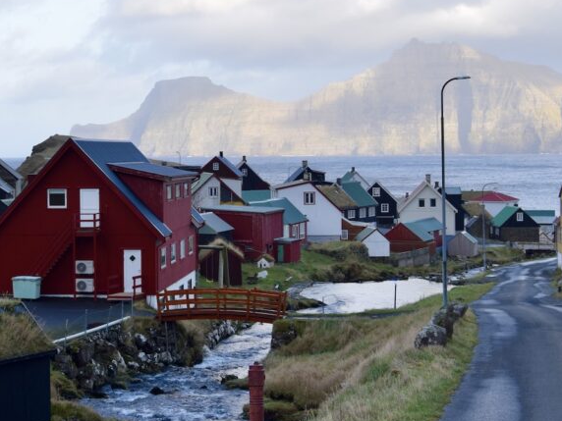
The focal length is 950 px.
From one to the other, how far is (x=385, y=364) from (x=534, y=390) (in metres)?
4.64

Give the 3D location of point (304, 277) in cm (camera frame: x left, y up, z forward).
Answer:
(-185, -546, 7896)

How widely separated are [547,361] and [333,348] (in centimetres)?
1380

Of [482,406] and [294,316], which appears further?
[294,316]

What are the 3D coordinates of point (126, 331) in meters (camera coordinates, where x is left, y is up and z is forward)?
(6.64, -5.19, 40.80)

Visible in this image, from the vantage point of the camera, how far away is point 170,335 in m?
43.5

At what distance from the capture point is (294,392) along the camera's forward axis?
110ft

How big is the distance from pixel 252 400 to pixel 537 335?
2021 cm

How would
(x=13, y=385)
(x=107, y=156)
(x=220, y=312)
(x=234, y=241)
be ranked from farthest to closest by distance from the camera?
(x=234, y=241)
(x=107, y=156)
(x=220, y=312)
(x=13, y=385)

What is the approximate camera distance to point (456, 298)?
182ft

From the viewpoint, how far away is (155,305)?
47028 mm

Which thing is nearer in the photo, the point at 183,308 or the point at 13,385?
the point at 13,385

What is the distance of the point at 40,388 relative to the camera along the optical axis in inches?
1060

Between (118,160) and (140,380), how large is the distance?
51.2 feet

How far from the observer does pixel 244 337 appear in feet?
173

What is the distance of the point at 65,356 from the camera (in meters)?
34.8

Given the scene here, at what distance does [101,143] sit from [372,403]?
1287 inches

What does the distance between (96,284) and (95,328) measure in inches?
332

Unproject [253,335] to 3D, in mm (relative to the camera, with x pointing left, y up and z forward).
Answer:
(1525, -6906, 53323)

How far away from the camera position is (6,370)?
25595mm

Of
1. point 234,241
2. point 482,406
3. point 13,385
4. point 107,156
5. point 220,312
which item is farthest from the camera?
point 234,241

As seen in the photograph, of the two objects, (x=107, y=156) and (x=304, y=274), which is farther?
(x=304, y=274)

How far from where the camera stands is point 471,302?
5418 centimetres
